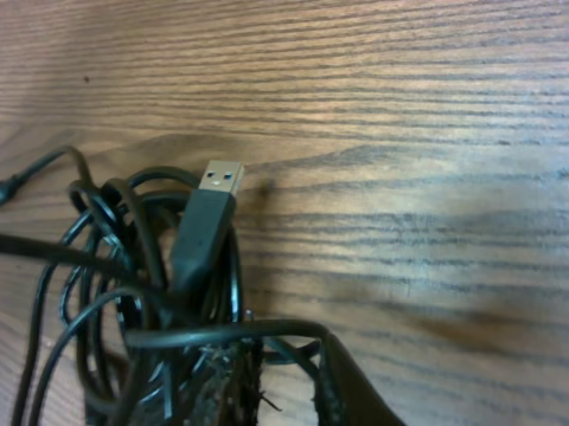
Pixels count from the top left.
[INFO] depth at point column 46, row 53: 247 mm
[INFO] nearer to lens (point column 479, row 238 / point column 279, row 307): Point column 479, row 238
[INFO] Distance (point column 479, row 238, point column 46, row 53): 272 mm
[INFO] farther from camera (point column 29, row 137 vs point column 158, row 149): Point column 29, row 137
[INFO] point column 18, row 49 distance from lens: 264 mm
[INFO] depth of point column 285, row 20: 164 mm
